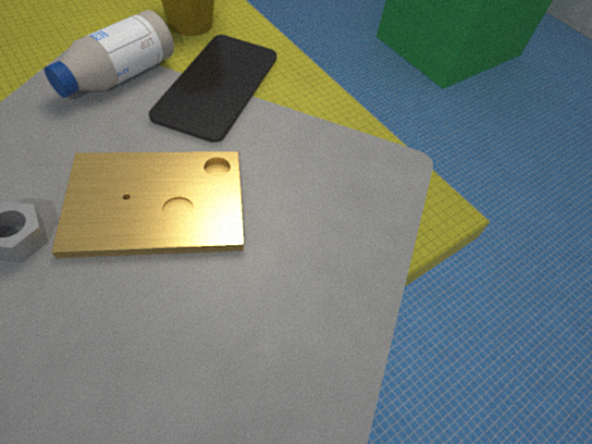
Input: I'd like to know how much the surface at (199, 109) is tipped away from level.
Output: About 0 degrees.
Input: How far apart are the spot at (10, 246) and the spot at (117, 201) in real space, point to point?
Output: About 7.9 centimeters.
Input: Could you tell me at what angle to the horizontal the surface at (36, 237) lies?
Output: About 90 degrees.
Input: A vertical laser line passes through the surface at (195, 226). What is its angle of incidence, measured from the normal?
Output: About 0 degrees.
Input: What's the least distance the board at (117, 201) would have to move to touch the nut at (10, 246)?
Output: About 0.8 centimeters.
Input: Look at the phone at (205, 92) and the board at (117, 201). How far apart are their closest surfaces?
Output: About 2.0 centimeters.
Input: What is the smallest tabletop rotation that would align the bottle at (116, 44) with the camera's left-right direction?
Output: About 51 degrees.
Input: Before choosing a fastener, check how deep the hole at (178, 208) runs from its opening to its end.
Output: About 0.3 centimeters.
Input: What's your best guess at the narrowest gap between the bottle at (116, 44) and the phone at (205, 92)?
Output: About 2.0 centimeters.
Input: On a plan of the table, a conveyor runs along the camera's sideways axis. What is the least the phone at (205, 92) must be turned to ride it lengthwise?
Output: About 71 degrees.
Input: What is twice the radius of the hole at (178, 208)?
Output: About 2.5 centimeters.
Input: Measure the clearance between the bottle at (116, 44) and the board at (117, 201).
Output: About 6.6 centimeters.
